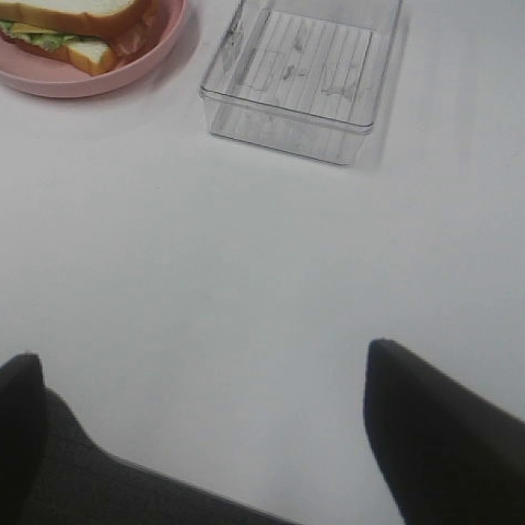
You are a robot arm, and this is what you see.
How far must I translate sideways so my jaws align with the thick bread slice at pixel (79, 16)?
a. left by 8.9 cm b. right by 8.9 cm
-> a
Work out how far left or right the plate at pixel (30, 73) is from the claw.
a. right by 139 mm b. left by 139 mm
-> b
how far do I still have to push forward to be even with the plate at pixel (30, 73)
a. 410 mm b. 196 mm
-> a
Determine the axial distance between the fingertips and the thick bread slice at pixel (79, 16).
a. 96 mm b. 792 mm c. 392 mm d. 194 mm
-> c
